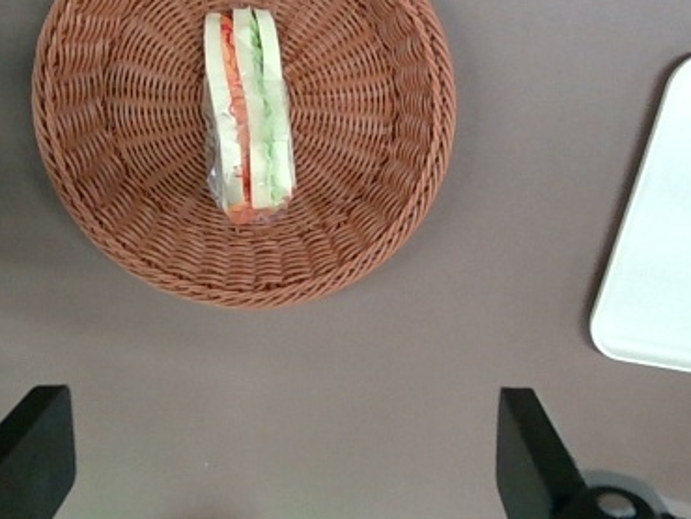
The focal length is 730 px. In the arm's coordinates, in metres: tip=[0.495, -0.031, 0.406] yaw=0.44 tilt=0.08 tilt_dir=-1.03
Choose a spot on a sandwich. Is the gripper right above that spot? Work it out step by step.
Sandwich: at (245, 111)
Spot straight below the gripper: (321, 108)
Offset right in the picture: about -0.047 m
Offset up in the picture: about 0.012 m
Picture right, in the arm's axes = (cos(yaw), sin(yaw)) = (cos(0.44), sin(0.44)) = (0.905, 0.426)
Picture up, in the arm's axes = (-sin(yaw), cos(yaw)) = (-0.426, 0.905)
Move = offset right * picture right + offset up * picture up = -0.047 * (0.905, 0.426) + 0.012 * (-0.426, 0.905) = (-0.048, -0.009) m
Target = tip + move = (0.495, -0.031) + (-0.048, -0.009) = (0.447, -0.040) m
Distance to move = sqrt((-0.048)^2 + (-0.009)^2) = 0.049 m
Lined up (within 0.02 m)? 0.049 >= 0.02, so no
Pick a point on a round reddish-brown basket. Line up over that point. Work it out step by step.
Round reddish-brown basket: at (118, 178)
Spot straight below the gripper: (321, 108)
Offset right in the picture: about -0.155 m
Offset up in the picture: about -0.051 m
Picture right, in the arm's axes = (cos(yaw), sin(yaw)) = (cos(0.44), sin(0.44)) = (0.905, 0.426)
Picture up, in the arm's axes = (-sin(yaw), cos(yaw)) = (-0.426, 0.905)
Move = offset right * picture right + offset up * picture up = -0.155 * (0.905, 0.426) + (-0.051) * (-0.426, 0.905) = (-0.119, -0.112) m
Target = tip + move = (0.495, -0.031) + (-0.119, -0.112) = (0.376, -0.143) m
Distance to move = sqrt((-0.119)^2 + (-0.112)^2) = 0.163 m
Lined up before the move (within 0.02 m)? 0.163 >= 0.02, so no
